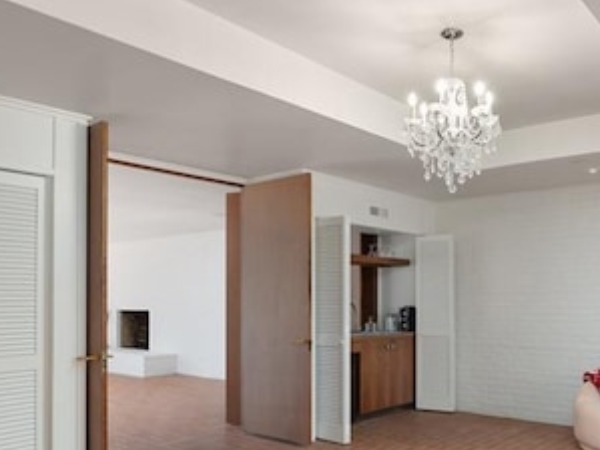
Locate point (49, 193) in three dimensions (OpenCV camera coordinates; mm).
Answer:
(-1539, -161, 3931)

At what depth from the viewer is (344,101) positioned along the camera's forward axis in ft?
12.8

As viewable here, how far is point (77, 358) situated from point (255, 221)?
219 centimetres

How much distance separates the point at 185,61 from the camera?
310 centimetres

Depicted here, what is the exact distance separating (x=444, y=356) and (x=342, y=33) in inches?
164

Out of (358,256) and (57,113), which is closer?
(57,113)

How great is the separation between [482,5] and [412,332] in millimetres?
4479

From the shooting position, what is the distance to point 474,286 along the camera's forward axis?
245 inches

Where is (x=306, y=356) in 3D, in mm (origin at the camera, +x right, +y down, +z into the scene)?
(78, 1183, 4838)

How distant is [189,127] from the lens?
418cm

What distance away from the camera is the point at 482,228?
621cm

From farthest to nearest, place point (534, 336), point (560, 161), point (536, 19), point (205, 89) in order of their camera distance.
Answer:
point (534, 336) > point (560, 161) > point (205, 89) > point (536, 19)

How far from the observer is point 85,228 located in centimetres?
402

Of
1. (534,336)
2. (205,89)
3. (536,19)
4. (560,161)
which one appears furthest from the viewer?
(534,336)

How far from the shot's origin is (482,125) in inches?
123

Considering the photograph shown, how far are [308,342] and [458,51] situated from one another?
270cm

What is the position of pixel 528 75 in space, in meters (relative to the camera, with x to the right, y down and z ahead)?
(1.55, -1.00, 3.60)

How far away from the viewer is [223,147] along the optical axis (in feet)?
15.4

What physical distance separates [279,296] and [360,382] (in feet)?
5.13

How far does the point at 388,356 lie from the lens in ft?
20.3

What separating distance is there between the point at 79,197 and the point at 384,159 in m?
2.36

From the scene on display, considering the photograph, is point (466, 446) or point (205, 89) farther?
point (466, 446)

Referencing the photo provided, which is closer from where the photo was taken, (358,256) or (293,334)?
(293,334)
